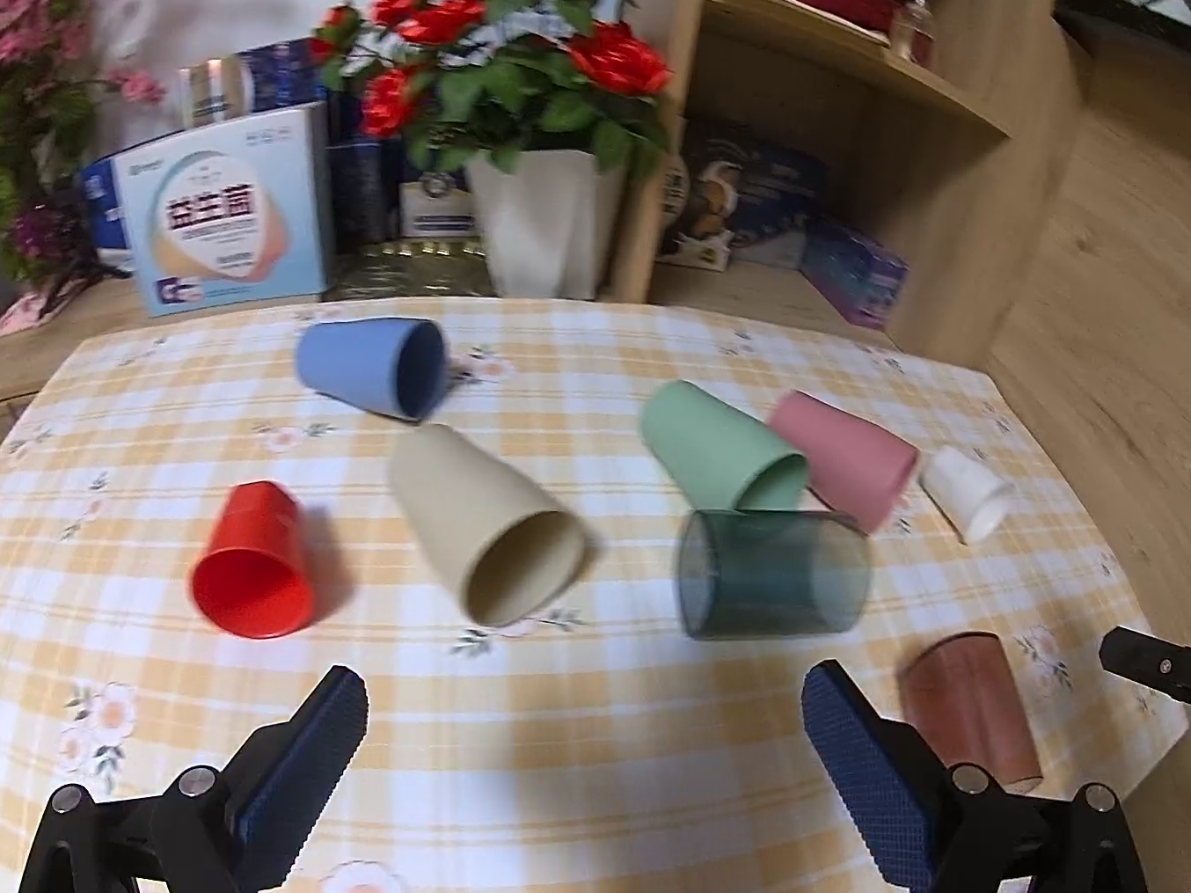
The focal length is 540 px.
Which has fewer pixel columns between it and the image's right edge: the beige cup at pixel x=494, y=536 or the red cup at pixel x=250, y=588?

the beige cup

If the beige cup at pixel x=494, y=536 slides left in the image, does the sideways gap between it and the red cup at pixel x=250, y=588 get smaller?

yes

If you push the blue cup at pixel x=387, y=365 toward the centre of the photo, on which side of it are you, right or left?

left

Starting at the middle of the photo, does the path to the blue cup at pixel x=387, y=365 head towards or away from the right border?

away from

